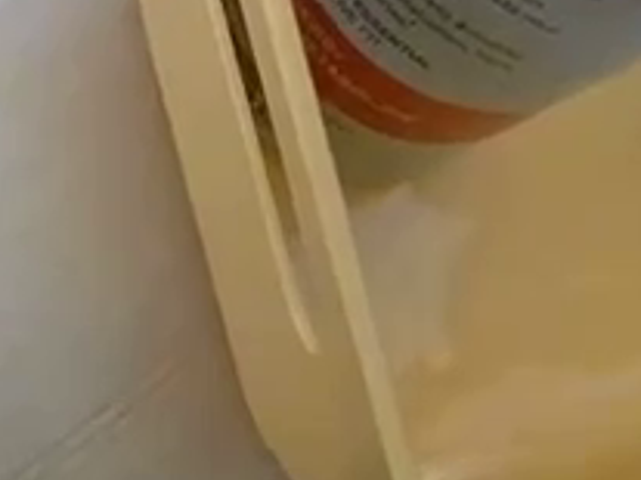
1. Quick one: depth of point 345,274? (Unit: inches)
Around 3.4 inches.
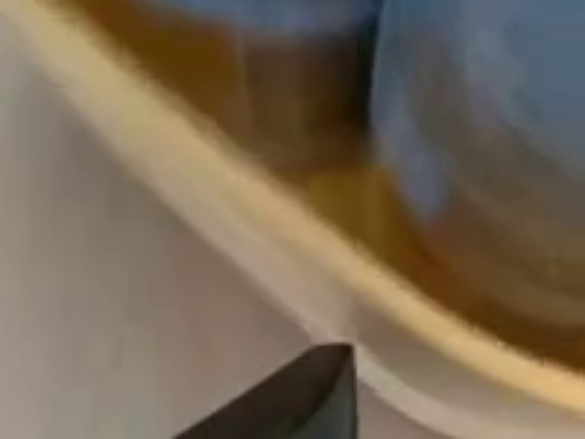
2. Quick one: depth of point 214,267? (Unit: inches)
Around 6.6 inches.
